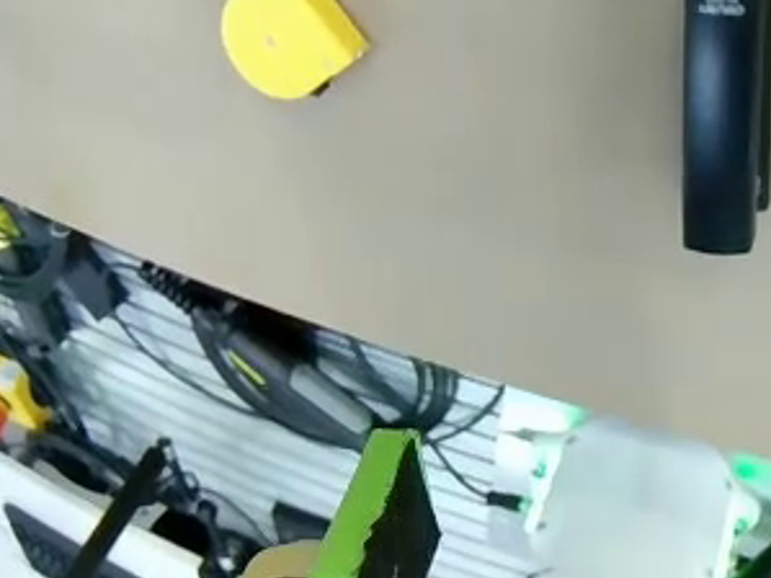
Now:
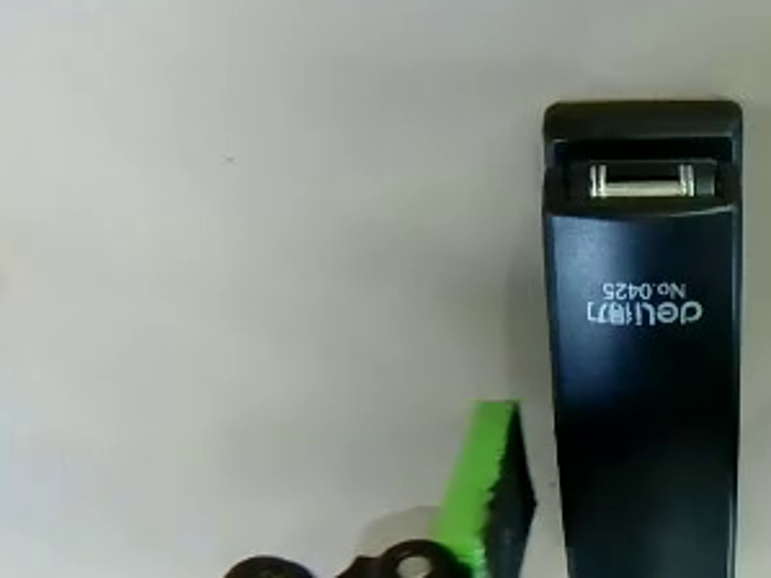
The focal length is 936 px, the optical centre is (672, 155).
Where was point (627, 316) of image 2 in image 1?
[714, 12]
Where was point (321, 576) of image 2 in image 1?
[545, 216]
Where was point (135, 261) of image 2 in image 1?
[487, 13]
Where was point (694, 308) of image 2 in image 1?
[741, 8]
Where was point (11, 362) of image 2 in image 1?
[393, 75]
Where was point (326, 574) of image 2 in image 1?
[548, 214]
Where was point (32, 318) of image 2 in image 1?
[416, 47]
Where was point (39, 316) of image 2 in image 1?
[421, 45]
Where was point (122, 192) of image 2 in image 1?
out of view
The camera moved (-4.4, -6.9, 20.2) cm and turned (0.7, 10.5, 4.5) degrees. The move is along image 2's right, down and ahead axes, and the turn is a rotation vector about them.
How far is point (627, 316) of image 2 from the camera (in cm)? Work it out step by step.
In image 1: (714, 12)
Lens distortion: small
With the camera's turn undone = (714, 12) rotated by (-0.7, -10.5, -4.5) degrees = (531, 26)
Shift in y = 26 - 316 = -290 px
Pixels from centre = 26 - 155 = -129 px
Depth = (focal length * move down - pixels from centre * move ahead) / shift = (936 * (-6.9) - (-129) * 20.2) / (-290) = (-6458.4 - (-2605.8)) / (-290) = -3852.6 / (-290) = 13.3 cm
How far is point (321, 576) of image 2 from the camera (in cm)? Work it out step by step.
In image 1: (545, 216)
Lens distortion: too large to triangulate
Estimated depth: about 21.7 cm
